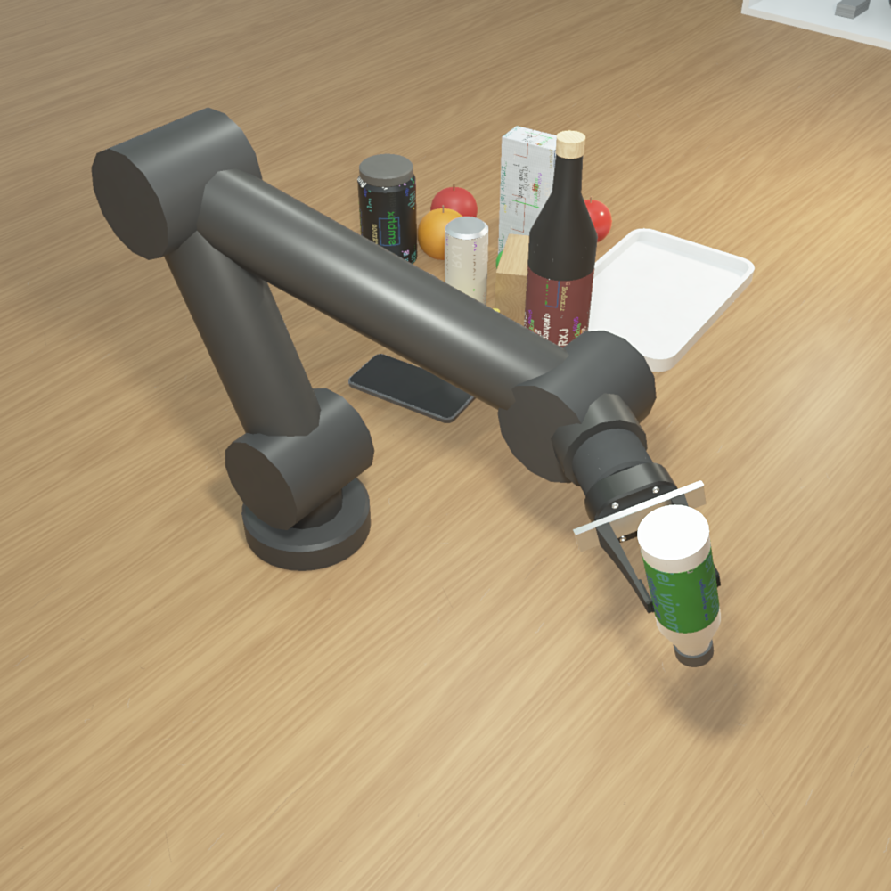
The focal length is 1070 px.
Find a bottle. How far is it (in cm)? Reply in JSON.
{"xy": [682, 581], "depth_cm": 73.4}
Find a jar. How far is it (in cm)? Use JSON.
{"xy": [388, 204], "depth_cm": 140.8}
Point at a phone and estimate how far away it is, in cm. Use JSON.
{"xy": [411, 388], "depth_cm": 126.7}
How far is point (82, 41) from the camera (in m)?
2.16
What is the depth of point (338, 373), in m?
1.30
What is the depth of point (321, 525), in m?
1.05
